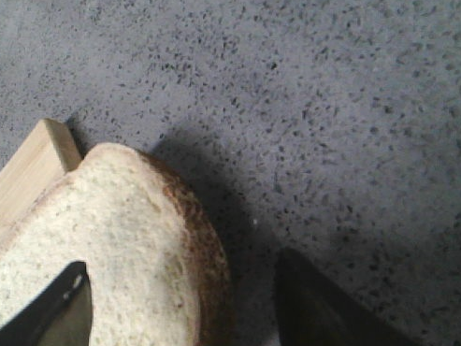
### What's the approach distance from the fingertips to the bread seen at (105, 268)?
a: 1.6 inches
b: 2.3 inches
a

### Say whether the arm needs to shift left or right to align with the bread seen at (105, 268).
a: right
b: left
b

